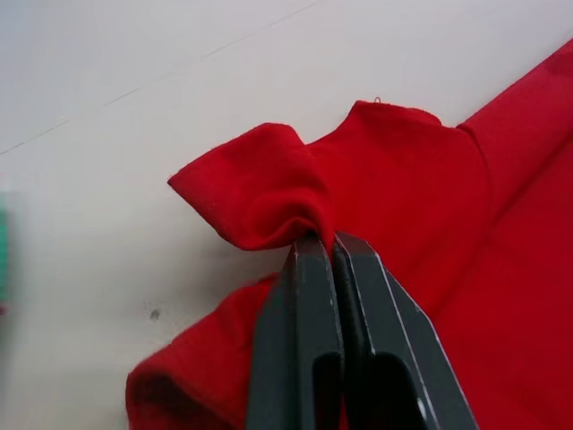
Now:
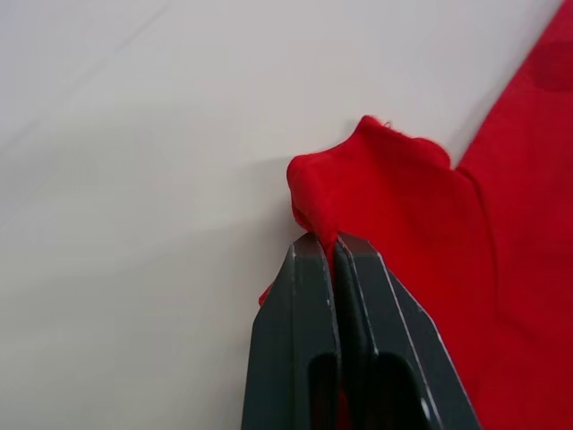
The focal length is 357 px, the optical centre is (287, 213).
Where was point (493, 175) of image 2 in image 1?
[484, 141]
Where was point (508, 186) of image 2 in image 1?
[497, 149]
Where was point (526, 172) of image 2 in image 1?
[518, 143]
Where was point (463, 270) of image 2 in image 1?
[447, 194]
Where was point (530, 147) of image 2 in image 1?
[523, 130]
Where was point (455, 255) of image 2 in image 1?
[441, 185]
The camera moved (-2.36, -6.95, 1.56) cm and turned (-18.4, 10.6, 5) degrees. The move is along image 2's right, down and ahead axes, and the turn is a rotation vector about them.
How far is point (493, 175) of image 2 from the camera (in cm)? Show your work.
In image 1: (484, 141)
Lens distortion: small
With the camera's turn undone = (484, 141) rotated by (18.4, -10.6, -5) degrees = (412, 5)
Shift in y = 5 - 175 = -170 px
Pixels from centre = 5 - 213 = -208 px
Depth = (focal length · move down - pixels from centre · move ahead) / shift = (357 · (-6.95) - (-208) · 1.56) / (-170) = (-2481.15 - (-324.48)) / (-170) = -2156.67 / (-170) = 12.7 cm
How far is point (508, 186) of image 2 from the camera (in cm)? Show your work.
In image 1: (497, 149)
Lens distortion: small
With the camera's turn undone = (497, 149) rotated by (18.4, -10.6, -5) degrees = (423, 14)
Shift in y = 14 - 186 = -172 px
Pixels from centre = 14 - 213 = -199 px
Depth = (focal length · move down - pixels from centre · move ahead) / shift = (357 · (-6.95) - (-199) · 1.56) / (-172) = (-2481.15 - (-310.44)) / (-172) = -2170.71 / (-172) = 12.6 cm
